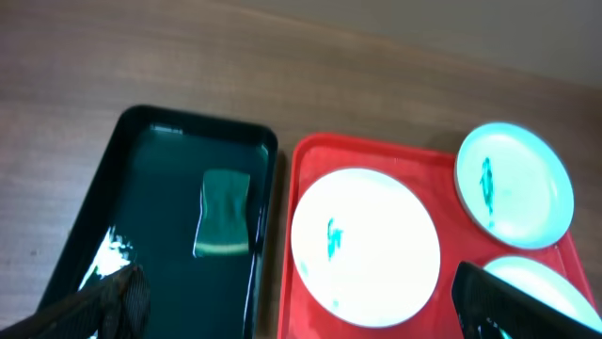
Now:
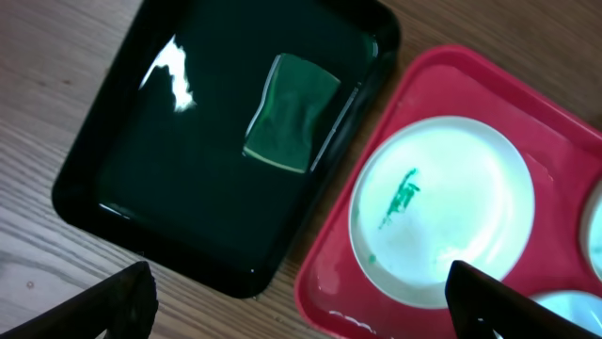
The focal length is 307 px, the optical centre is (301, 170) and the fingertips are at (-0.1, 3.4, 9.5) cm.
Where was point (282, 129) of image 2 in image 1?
[220, 219]
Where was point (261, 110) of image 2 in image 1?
[201, 217]
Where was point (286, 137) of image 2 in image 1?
[224, 223]
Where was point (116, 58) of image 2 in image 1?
[78, 215]
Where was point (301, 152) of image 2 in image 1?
[240, 229]
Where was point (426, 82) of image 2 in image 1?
[310, 160]
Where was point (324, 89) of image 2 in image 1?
[242, 184]
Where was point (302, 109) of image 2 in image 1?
[230, 203]
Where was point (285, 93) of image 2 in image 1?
[214, 195]
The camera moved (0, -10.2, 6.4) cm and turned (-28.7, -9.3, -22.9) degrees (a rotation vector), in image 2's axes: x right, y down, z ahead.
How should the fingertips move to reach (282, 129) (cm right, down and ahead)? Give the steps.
Match in image 1: (220, 219)
Lens distortion: small
Without the rotation = (220, 219) rotated by (28.7, 9.3, 22.9) degrees = (286, 38)
Disparity in y = 38 - 129 = -91 px
Pixels from centre = 38 - 170 = -132 px
Depth = (focal length * move down - pixels from centre * move ahead) / disparity = (307 * (-10.2) - (-132) * 6.4) / (-91) = (-3131.4 - (-844.8)) / (-91) = -2286.6 / (-91) = 25.1 cm
Right of the camera = (x - centre x) * depth / focal length = (282 - 301) * 25.1 / 307 = -1.6 cm
Down from the camera = (y - centre y) * depth / focal length = (129 - 170) * 25.1 / 307 = -3.4 cm
From the fingertips = (right, down, depth) - fingertips = (-1.6, -3.4, 25.1) - (-0.1, 3.4, 9.5) = (-1.5, -6.8, 15.6) cm
Is that point where the fingertips would close? no
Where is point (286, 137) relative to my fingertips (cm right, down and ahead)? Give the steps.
Match in image 1: (224, 223)
Lens distortion: small
Without the rotation = (224, 223) rotated by (28.7, 9.3, 22.9) degrees = (289, 43)
Disparity in y = 43 - 137 = -94 px
Pixels from centre = 43 - 170 = -127 px
Depth = (focal length * move down - pixels from centre * move ahead) / disparity = (307 * (-10.2) - (-127) * 6.4) / (-94) = (-3131.4 - (-812.8)) / (-94) = -2318.6 / (-94) = 24.7 cm
Right of the camera = (x - centre x) * depth / focal length = (286 - 301) * 24.7 / 307 = -1.2 cm
Down from the camera = (y - centre y) * depth / focal length = (137 - 170) * 24.7 / 307 = -2.7 cm
From the fingertips = (right, down, depth) - fingertips = (-1.2, -2.7, 24.7) - (-0.1, 3.4, 9.5) = (-1.1, -6.1, 15.2) cm
Is that point where the fingertips would close? no
